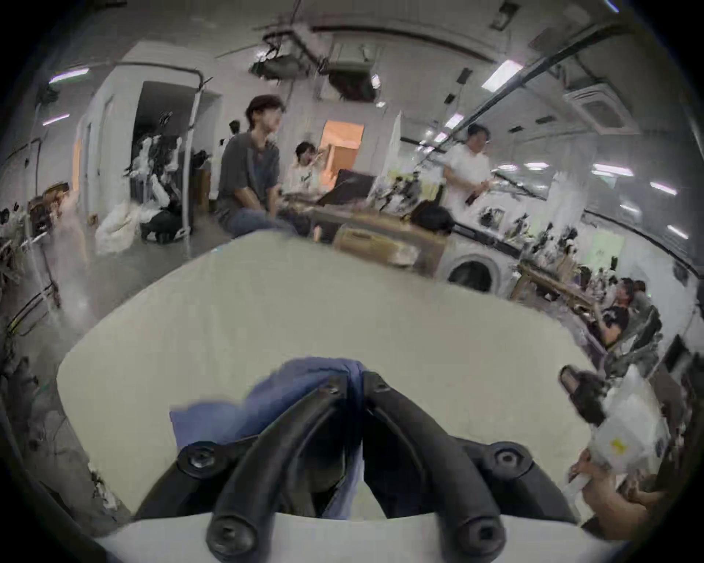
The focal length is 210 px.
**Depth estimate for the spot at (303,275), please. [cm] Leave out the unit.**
71.6

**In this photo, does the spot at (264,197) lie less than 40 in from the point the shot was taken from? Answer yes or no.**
no

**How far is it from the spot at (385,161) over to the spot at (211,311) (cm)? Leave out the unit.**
603.6

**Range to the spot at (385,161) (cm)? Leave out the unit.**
520.2

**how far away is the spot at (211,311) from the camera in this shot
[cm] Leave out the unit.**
44.5

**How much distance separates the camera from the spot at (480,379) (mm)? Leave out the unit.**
455

